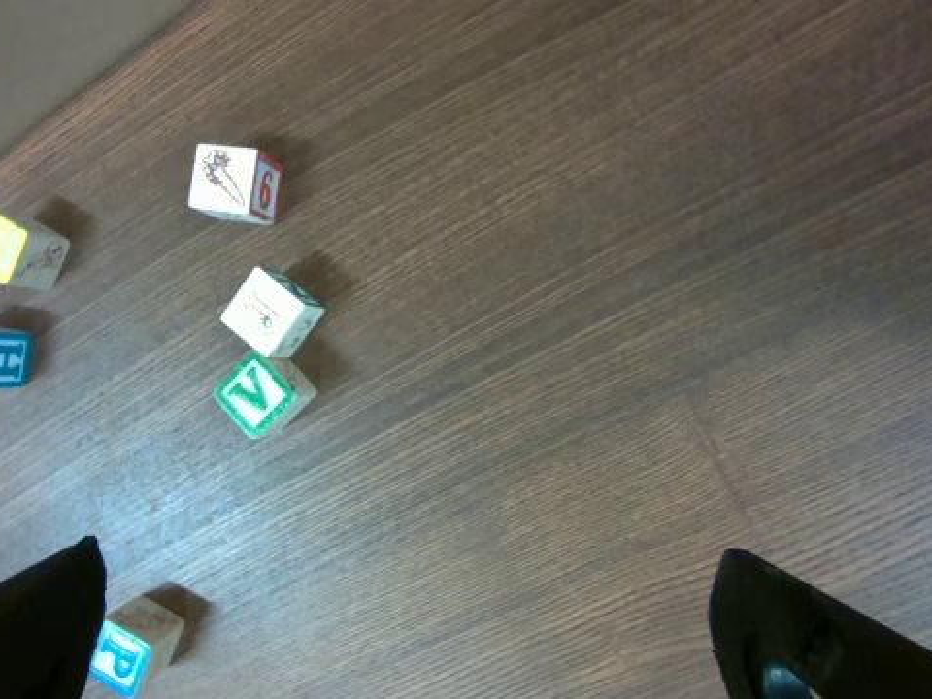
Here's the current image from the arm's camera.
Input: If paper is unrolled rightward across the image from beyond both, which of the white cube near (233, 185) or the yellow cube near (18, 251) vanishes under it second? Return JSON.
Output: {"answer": "the white cube"}
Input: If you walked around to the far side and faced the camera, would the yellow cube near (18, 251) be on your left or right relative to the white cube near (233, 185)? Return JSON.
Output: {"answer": "right"}
